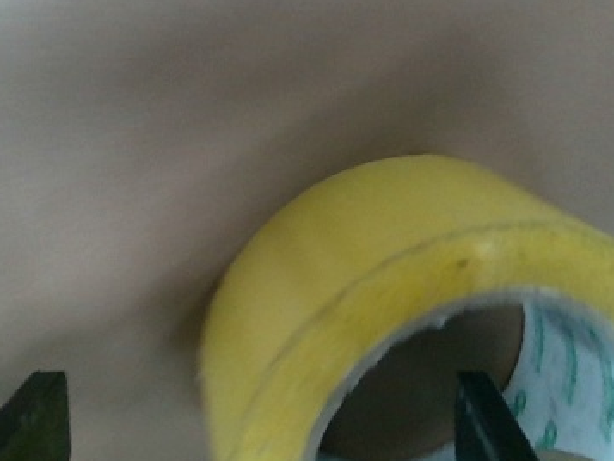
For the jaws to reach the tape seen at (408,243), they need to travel 0.030 m right, 0.046 m up and 0.037 m back.
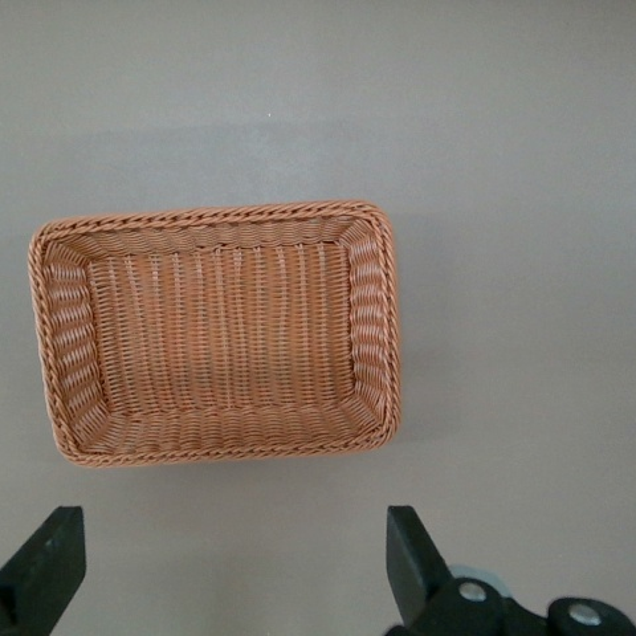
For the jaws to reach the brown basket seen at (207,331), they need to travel 0.056 m left, 0.020 m up and 0.385 m forward.
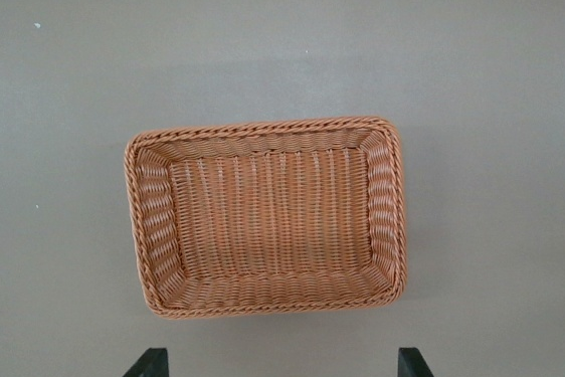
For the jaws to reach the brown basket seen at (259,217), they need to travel 0.059 m left, 0.017 m up and 0.386 m forward.
